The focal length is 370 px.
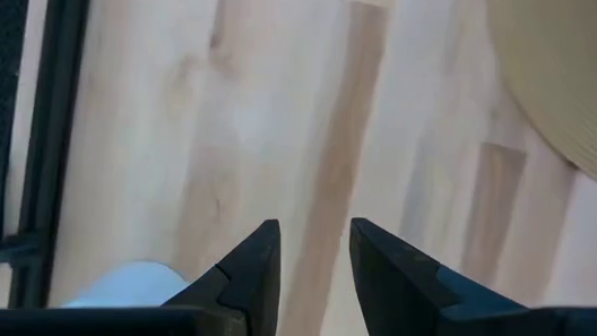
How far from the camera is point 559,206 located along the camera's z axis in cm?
30.5

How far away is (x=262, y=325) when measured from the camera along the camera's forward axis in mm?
72

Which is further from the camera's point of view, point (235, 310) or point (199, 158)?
point (199, 158)

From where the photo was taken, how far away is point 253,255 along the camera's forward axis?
8.0cm

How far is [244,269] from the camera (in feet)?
0.24

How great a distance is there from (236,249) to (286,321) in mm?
246

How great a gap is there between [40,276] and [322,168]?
0.795 ft

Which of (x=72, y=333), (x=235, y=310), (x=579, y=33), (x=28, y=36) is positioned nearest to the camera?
(x=72, y=333)

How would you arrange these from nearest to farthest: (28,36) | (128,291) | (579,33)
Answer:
(128,291), (28,36), (579,33)

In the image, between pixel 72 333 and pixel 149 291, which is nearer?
pixel 72 333

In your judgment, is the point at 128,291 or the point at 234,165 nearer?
the point at 128,291

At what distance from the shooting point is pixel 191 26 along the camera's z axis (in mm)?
283

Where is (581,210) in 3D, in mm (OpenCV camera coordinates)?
(230, 35, 306)

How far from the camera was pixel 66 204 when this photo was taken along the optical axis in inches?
11.33

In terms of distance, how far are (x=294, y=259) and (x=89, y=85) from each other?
8.49 inches

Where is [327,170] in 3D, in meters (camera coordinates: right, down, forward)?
(0.023, 0.002, 0.295)

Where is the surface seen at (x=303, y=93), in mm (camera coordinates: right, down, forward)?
(3, -59, 290)

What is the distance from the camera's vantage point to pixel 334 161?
0.29 meters

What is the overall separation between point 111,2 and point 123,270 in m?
0.21

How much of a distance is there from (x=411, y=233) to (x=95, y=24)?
302 millimetres

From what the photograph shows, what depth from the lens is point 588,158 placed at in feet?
0.99

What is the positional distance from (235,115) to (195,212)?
0.08 metres

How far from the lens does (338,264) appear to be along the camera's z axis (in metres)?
0.30
